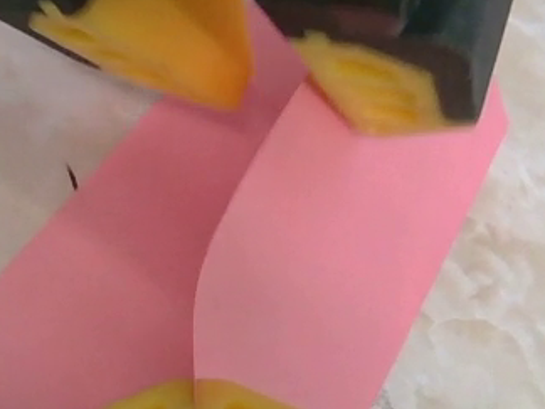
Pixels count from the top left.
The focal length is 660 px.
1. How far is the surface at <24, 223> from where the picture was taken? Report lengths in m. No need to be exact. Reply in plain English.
The range from the camera to the surface at <24, 223> is 0.16 meters.
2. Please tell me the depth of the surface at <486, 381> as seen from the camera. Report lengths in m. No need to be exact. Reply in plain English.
From where the picture was taken, the surface at <486, 381> is about 0.21 meters away.
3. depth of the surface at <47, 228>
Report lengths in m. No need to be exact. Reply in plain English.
From where the picture was taken, the surface at <47, 228> is about 0.16 meters away.
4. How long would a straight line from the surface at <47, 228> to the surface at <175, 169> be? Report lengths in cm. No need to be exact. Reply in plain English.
From the surface at <47, 228> to the surface at <175, 169> it is 4 centimeters.
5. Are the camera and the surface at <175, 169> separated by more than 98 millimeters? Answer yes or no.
Yes.
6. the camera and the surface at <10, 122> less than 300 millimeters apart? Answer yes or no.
Yes.
